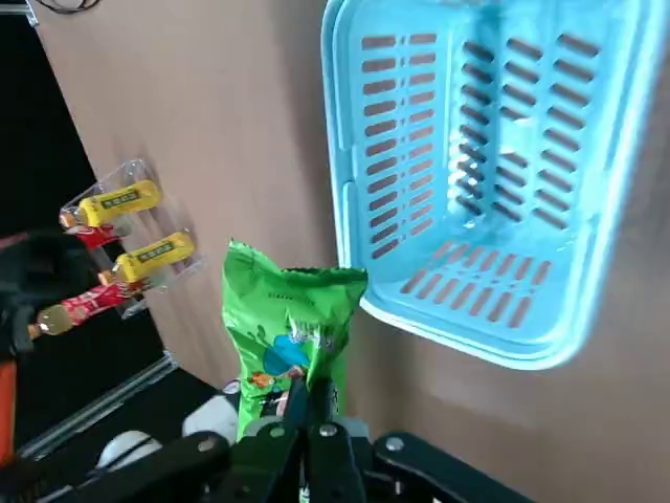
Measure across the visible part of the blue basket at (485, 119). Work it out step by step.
Actual span ≈ 23.4 cm
Edges: (332, 184), (626, 184)
Span in pixels = 626 - 332 = 294 px
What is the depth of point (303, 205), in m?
0.70
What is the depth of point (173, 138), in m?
0.88
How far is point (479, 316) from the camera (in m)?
0.39
